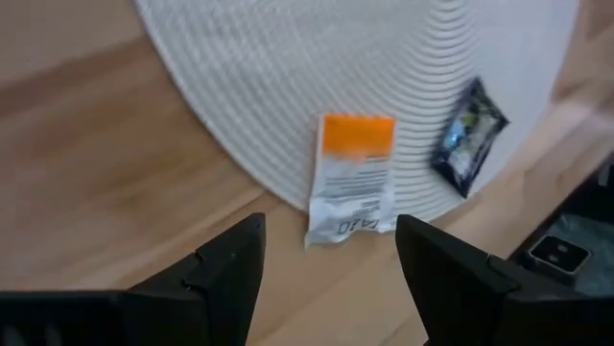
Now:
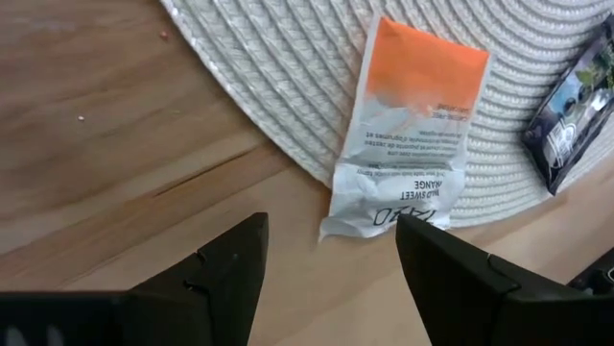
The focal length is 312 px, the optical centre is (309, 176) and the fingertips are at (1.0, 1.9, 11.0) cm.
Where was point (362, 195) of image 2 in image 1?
[329, 216]
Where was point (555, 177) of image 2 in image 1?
[464, 186]
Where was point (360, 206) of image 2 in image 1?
[328, 222]
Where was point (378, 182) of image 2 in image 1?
[338, 206]
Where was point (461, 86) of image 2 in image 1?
[380, 141]
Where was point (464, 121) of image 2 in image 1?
[386, 161]
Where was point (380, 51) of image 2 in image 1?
[327, 133]
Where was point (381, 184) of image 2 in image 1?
[340, 207]
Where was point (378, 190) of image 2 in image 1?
[339, 211]
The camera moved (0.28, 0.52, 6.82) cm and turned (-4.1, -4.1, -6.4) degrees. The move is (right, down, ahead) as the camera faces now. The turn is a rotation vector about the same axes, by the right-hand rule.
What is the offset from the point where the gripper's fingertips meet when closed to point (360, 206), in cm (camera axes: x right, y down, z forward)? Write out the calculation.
In image 1: (328, 222)
Lens distortion: small, but the point shifts too little to triangulate reliably
Estimated depth ≈ 11.5 cm
Right of the camera = (x - centre x) * depth / focal length = (360 - 309) * 11.5 / 312 = 1.9 cm
Down from the camera = (y - centre y) * depth / focal length = (206 - 176) * 11.5 / 312 = 1.1 cm
From the fingertips = (right, down, depth) - fingertips = (1.9, 1.1, 11.5) - (1.0, 1.9, 11.0) = (0.9, -0.8, 0.5) cm
If I closed now, would that point be between the fingertips? maybe
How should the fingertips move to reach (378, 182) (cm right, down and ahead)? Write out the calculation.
In image 1: (338, 206)
Lens distortion: small
Without the rotation = (338, 206) rotated by (4.1, 4.1, 6.4) degrees = (358, 188)
Shift in x = 358 - 378 = -20 px
Pixels from centre = 358 - 309 = 49 px
Depth = (focal length * move right - pixels from centre * move ahead) / shift = (312 * 0.28 - 49 * 6.82) / (-20) = (87.36 - 334.18) / (-20) = -246.82 / (-20) = 12.3 cm
Right of the camera = (x - centre x) * depth / focal length = (378 - 309) * 12.3 / 312 = 2.7 cm
Down from the camera = (y - centre y) * depth / focal length = (182 - 176) * 12.3 / 312 = 0.2 cm
From the fingertips = (right, down, depth) - fingertips = (2.7, 0.2, 12.3) - (1.0, 1.9, 11.0) = (1.7, -1.7, 1.3) cm
If I closed now, would that point be between the fingertips? no
